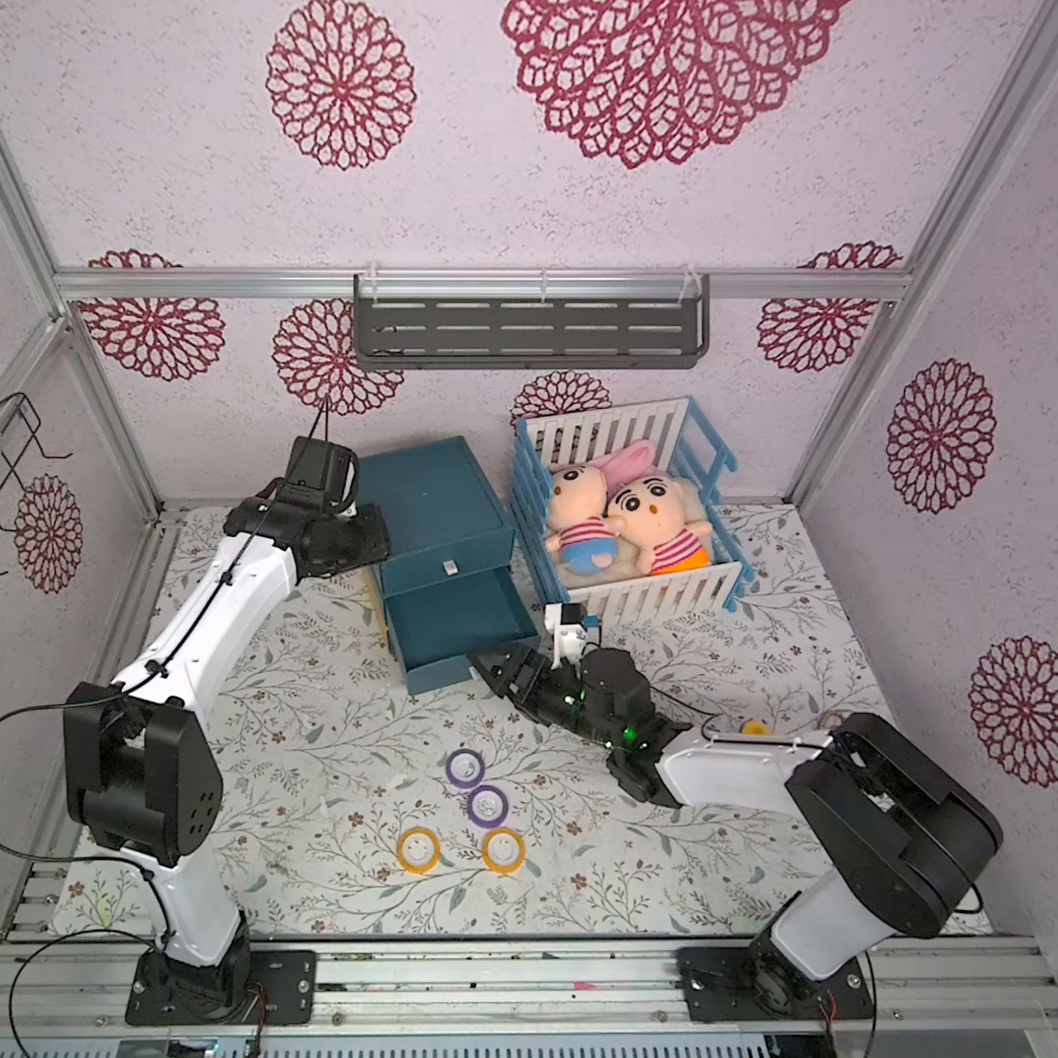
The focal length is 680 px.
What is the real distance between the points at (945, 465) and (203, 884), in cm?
103.6
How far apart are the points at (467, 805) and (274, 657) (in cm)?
36.6
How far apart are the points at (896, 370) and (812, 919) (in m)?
0.83
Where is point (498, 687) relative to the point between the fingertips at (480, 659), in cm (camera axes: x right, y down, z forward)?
1.5, 1.9, -9.2
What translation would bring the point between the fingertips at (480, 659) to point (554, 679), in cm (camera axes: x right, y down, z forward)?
8.0, 1.2, -8.1
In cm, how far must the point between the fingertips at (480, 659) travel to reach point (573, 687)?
13.8
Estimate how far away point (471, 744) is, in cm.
94.6
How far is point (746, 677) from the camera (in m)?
1.02
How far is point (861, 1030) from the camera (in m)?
0.73
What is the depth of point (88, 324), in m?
1.01
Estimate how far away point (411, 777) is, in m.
0.92
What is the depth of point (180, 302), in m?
0.98
